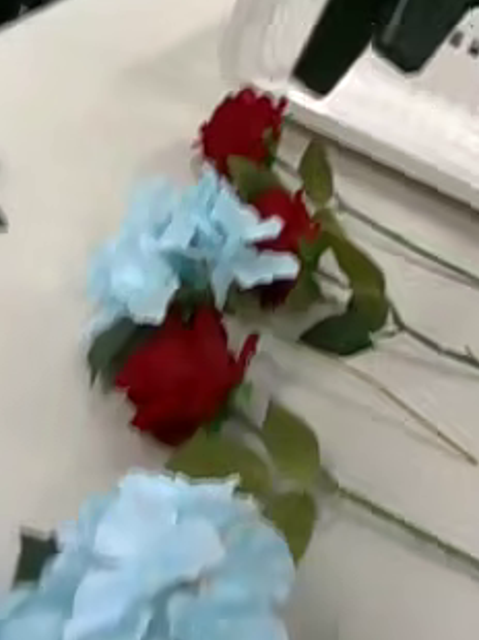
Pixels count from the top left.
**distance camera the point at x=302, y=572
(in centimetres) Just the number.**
46.5

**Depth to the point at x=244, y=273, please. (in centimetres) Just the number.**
49.9

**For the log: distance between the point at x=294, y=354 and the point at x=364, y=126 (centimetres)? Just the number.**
35.9

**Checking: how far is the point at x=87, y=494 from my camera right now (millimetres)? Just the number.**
471

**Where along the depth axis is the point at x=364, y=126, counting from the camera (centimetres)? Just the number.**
84.4

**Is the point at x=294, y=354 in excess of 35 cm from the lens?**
Yes

